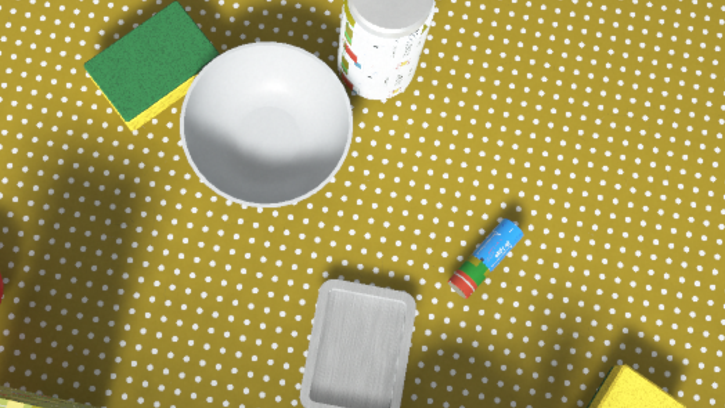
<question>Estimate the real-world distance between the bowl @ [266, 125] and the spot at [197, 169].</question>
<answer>0.082m.</answer>
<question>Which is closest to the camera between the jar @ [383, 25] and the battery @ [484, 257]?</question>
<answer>The jar.</answer>
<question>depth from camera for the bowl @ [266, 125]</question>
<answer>0.833m.</answer>
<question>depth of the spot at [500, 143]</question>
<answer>0.846m.</answer>
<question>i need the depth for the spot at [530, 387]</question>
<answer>0.806m.</answer>
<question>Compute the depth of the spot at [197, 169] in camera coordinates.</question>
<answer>0.779m.</answer>
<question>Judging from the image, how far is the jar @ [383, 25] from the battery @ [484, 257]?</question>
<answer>0.214m.</answer>
